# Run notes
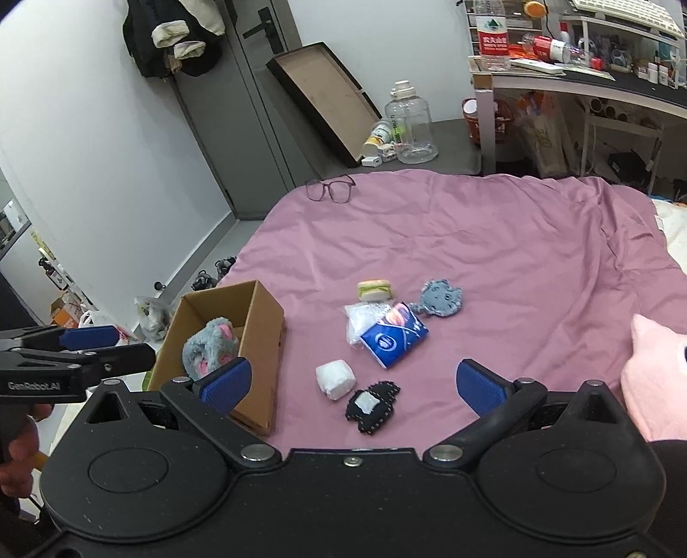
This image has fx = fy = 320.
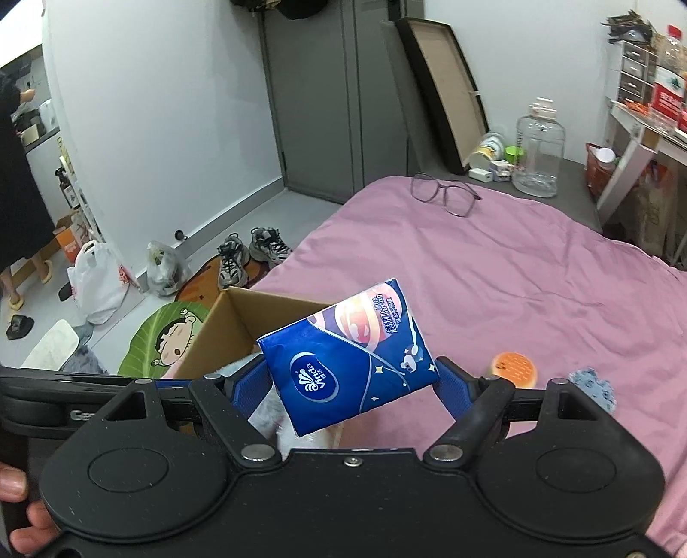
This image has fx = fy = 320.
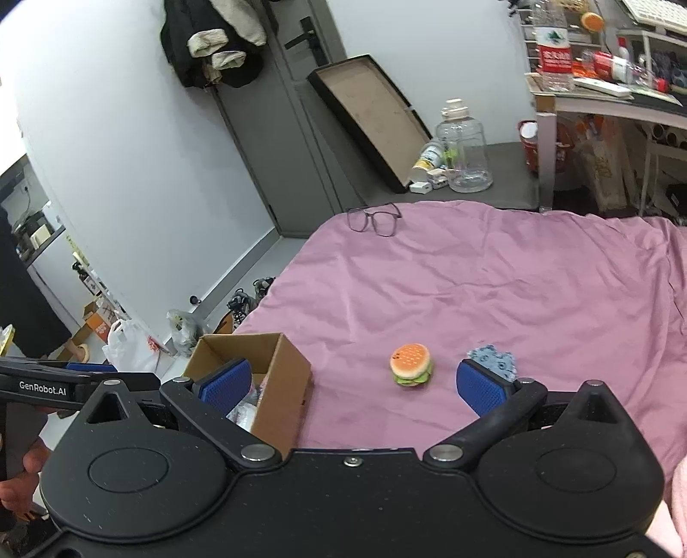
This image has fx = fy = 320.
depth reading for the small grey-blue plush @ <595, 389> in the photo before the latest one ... 25.3 centimetres
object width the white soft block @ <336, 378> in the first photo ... 4.7 centimetres
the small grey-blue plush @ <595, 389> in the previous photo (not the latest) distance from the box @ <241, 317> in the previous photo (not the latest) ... 39.4 centimetres
